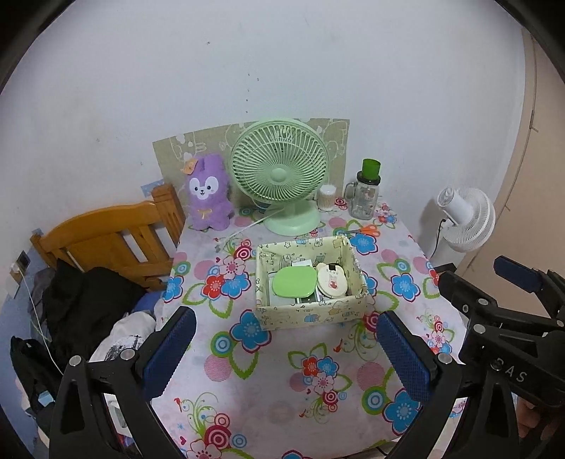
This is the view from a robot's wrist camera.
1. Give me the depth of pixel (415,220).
I'd estimate 88.7 centimetres.
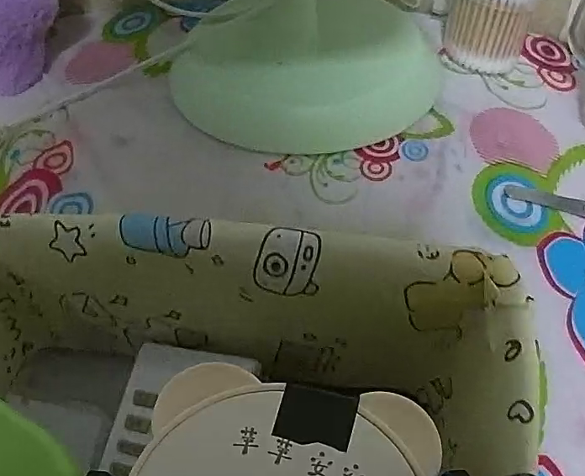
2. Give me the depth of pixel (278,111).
I'd estimate 28.4 centimetres.
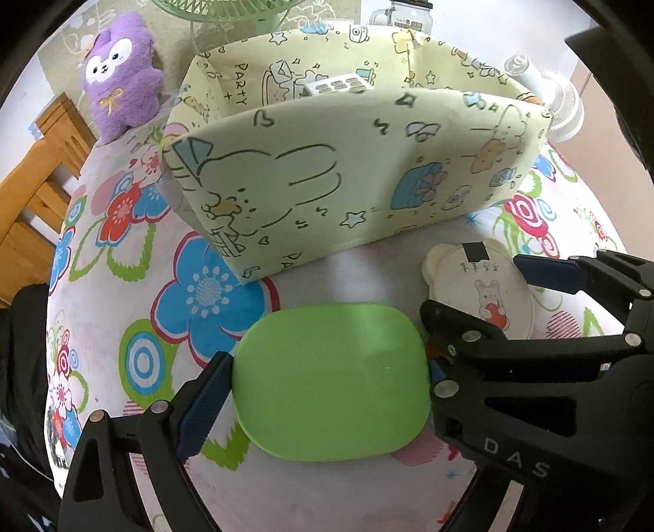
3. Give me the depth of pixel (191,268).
I'd estimate 14.5 centimetres.
